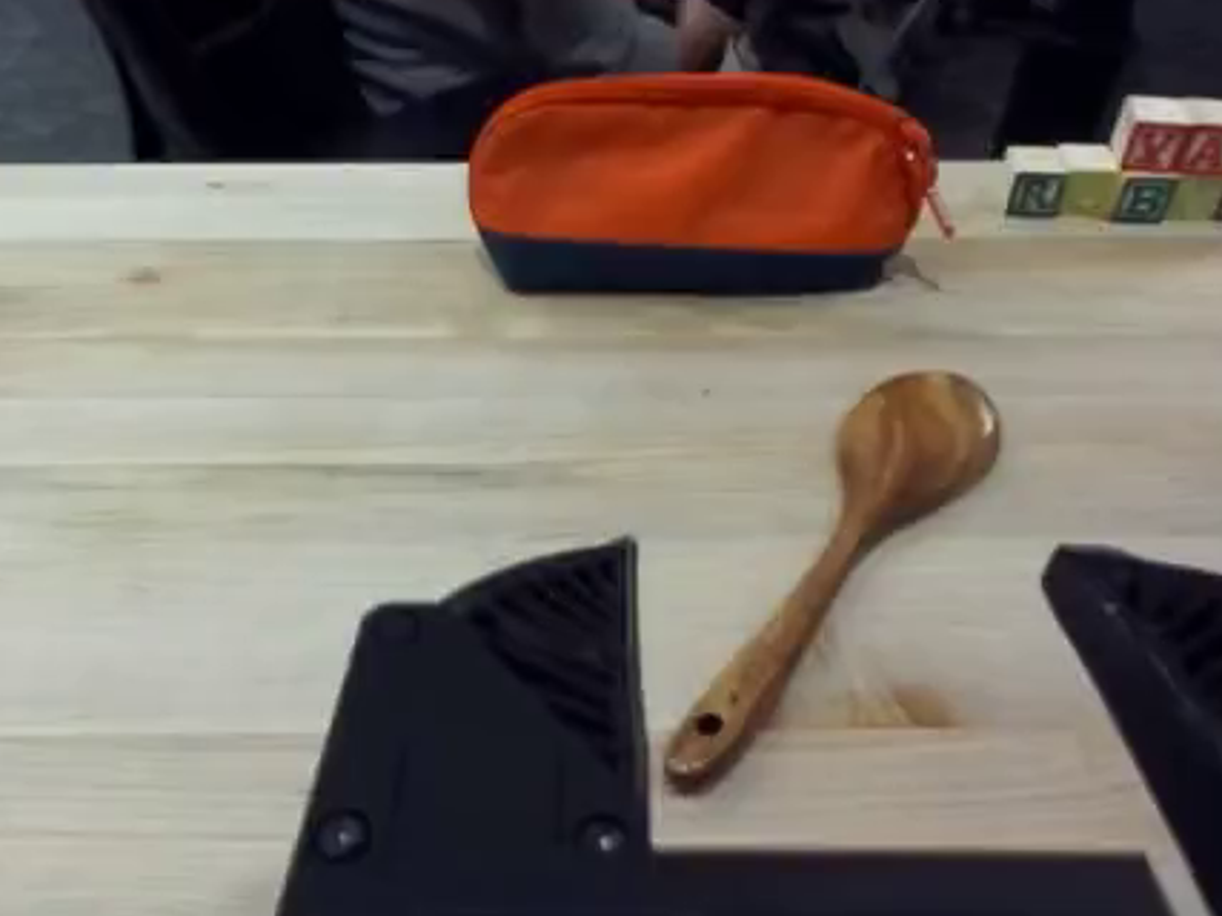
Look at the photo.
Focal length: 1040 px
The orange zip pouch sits 0.52 m from the camera.
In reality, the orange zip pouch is 0.11 m wide.
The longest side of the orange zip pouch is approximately 0.24 m.
